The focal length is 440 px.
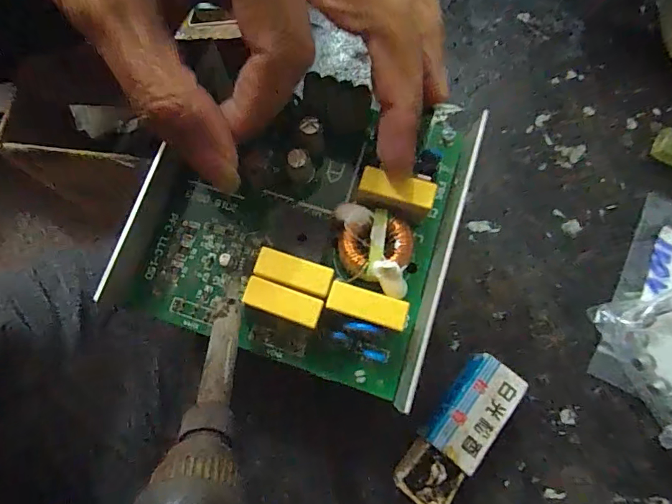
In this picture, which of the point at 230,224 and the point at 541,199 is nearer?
the point at 230,224

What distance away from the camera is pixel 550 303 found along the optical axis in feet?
0.739

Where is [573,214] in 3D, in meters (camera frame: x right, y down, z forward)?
(0.124, -0.020, 0.239)

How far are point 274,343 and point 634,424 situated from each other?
17.3 cm

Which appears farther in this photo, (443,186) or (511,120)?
(511,120)

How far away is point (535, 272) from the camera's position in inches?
9.05

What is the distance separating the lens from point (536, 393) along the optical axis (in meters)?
0.216

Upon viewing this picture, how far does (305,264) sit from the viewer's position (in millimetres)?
147

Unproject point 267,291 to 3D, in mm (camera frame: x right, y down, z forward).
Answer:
(-23, 13, 146)

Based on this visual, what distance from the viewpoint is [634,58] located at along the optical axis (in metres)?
0.272

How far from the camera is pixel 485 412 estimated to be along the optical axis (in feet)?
0.640

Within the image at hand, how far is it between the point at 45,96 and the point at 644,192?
351 mm

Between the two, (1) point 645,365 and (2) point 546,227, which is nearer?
(1) point 645,365

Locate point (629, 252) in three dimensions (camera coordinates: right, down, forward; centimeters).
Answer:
(14.8, 0.0, 23.4)

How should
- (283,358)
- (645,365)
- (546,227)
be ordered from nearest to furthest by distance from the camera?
(283,358)
(645,365)
(546,227)

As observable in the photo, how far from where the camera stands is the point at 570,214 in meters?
0.239

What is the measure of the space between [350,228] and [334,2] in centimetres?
7.3

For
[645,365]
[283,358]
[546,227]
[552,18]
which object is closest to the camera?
[283,358]

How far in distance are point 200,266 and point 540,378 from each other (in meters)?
0.166

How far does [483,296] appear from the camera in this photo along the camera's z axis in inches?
8.94

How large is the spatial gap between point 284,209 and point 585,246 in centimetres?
16.1

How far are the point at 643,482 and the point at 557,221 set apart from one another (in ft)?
0.402

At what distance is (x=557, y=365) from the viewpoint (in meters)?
0.219
